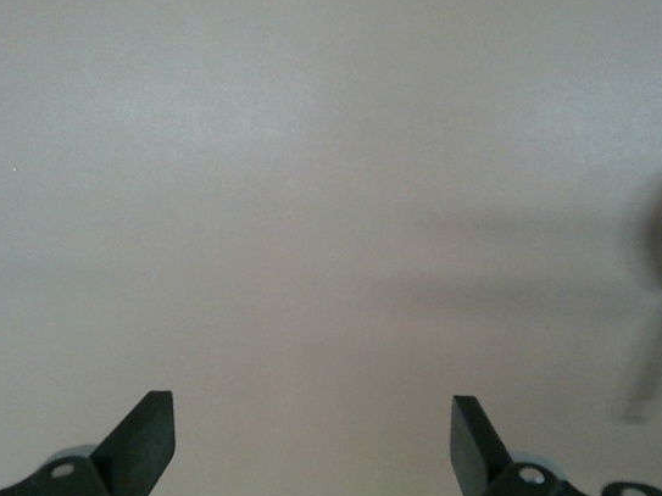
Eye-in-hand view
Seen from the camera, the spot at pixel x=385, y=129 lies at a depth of 22.3 in.
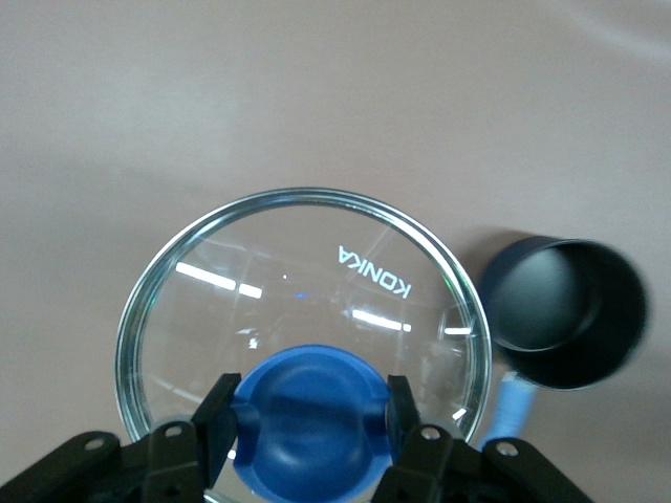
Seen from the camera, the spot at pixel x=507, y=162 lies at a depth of 19.4 in.
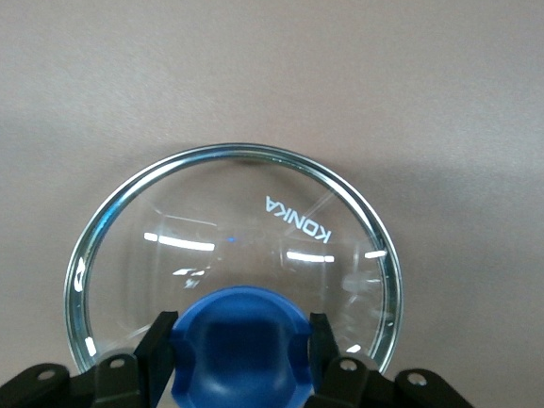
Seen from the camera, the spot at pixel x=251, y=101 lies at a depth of 8.4 in.
